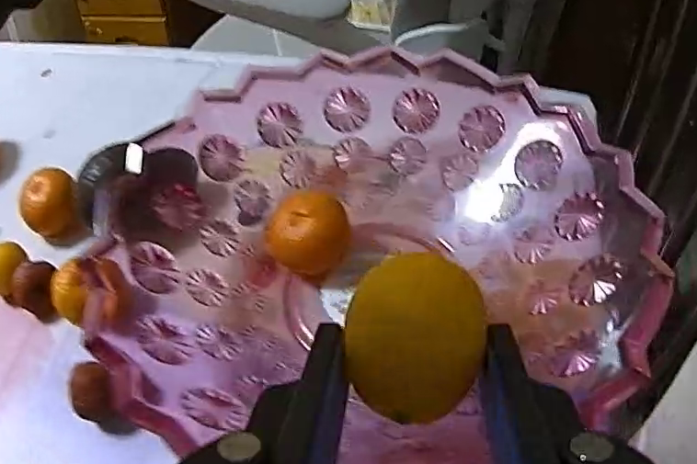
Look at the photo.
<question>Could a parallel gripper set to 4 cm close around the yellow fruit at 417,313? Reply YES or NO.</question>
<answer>YES.</answer>
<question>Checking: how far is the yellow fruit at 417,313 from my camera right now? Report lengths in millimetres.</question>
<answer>107 mm.</answer>
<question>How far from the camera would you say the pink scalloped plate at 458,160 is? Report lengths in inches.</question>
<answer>13.5 in.</answer>
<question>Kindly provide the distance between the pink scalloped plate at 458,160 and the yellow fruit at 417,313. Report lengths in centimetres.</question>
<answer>24.2 cm.</answer>
